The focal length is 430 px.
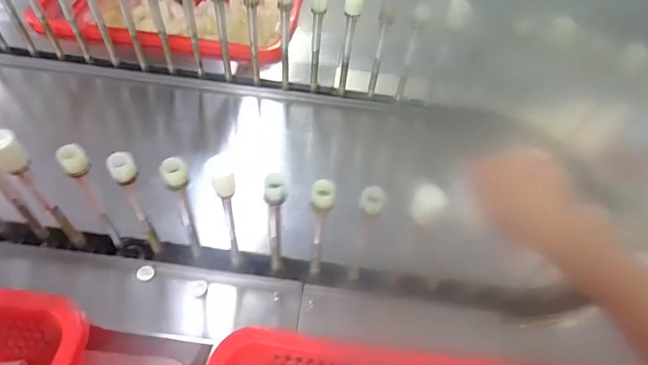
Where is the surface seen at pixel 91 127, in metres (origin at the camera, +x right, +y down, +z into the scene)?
(-0.464, -0.110, 0.865)

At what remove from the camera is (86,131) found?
2.865 feet

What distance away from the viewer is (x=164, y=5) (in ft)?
3.20

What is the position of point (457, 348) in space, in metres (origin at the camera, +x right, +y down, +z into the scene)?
(0.206, 0.255, 0.667)

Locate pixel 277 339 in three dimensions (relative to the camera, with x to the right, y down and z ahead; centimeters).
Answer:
(-5.8, 19.6, 54.1)

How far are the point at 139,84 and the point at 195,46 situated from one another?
158 millimetres

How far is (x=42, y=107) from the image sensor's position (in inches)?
32.42

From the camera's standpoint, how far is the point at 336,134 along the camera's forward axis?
86.9cm

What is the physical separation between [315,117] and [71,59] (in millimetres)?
445

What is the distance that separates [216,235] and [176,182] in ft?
2.68

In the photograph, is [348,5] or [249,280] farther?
[348,5]

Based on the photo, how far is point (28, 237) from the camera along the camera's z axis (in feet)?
1.92

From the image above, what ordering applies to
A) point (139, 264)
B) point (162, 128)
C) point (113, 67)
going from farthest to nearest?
1. point (162, 128)
2. point (113, 67)
3. point (139, 264)

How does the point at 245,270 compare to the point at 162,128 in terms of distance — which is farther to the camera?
the point at 162,128

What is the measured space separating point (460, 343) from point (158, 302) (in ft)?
1.47

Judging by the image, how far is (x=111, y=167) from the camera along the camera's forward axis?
421 millimetres

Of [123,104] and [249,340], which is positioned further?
[123,104]

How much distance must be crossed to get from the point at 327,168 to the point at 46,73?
543mm

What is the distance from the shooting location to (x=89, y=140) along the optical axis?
2.894ft

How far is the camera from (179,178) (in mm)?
429

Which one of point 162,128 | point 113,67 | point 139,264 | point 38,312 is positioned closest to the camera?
point 38,312

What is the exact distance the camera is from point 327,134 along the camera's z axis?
864 mm

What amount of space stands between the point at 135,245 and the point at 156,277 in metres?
0.06
